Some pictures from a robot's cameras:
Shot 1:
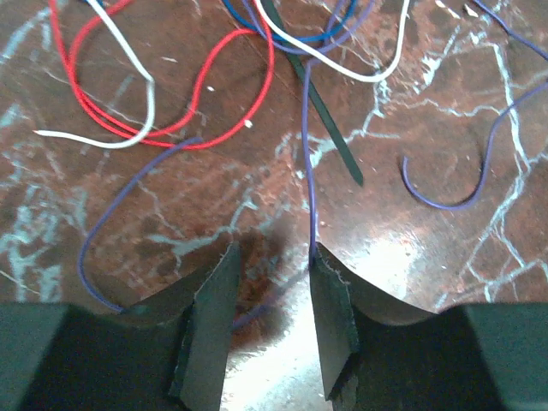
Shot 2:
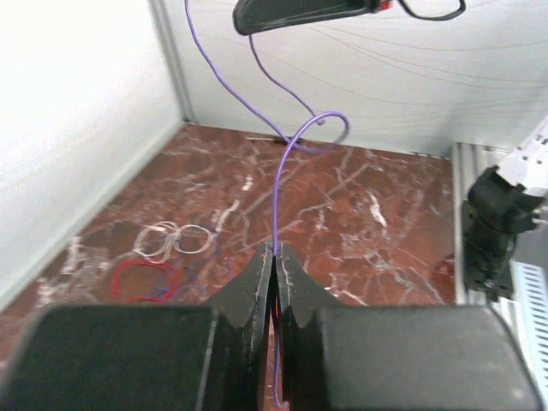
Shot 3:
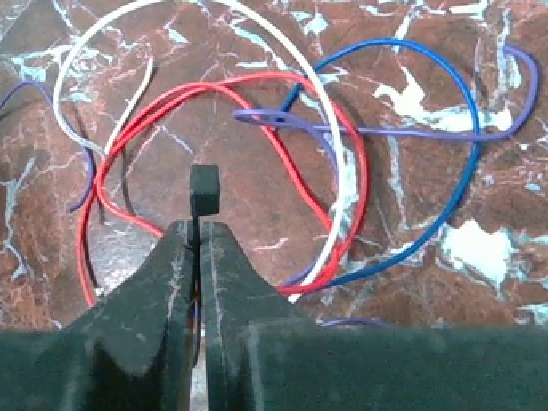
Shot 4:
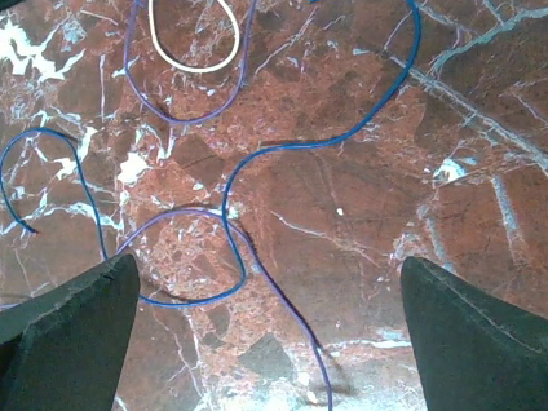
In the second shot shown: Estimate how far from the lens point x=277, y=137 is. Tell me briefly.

33.7 inches from the camera.

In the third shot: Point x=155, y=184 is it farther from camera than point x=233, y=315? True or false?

True.

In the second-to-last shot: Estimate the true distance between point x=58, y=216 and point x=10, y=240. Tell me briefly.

0.9 inches or so.

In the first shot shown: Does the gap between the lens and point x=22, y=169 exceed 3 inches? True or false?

True.

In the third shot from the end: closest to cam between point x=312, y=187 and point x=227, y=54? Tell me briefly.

Point x=312, y=187, by the look of it.

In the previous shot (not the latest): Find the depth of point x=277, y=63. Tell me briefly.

8.7 inches.

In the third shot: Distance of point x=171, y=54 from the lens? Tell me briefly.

Close to 9.5 inches.

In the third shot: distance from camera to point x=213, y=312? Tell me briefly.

Around 3.5 inches.

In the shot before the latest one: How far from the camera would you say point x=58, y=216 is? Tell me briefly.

Maybe 9.2 inches.

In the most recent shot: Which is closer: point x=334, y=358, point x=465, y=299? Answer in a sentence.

Point x=465, y=299 is nearer the lens.

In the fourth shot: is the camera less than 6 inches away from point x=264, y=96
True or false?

False.

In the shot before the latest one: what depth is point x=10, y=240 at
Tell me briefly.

Approximately 9.4 inches.

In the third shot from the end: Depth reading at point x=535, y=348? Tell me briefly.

Somewhere near 17.6 inches.

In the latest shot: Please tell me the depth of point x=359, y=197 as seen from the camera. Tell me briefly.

Close to 9.0 inches.

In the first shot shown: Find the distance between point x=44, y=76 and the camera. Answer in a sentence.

Point x=44, y=76 sits about 5.7 inches away.

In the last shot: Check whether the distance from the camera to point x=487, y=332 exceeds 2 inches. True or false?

True.

